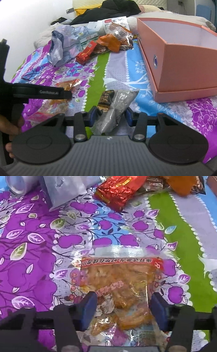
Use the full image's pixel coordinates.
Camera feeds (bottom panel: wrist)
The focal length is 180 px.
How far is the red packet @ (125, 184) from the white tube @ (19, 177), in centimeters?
around 18.1cm
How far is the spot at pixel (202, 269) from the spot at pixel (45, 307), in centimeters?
around 18.3cm
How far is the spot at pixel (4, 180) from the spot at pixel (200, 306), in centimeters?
around 38.1cm
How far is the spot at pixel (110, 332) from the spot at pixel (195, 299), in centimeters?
around 9.6cm
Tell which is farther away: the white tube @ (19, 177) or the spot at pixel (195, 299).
the white tube @ (19, 177)
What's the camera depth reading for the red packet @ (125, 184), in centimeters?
around 27.7cm
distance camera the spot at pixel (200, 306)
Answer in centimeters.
around 17.2cm
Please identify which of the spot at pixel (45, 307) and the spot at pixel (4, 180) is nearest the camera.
the spot at pixel (45, 307)
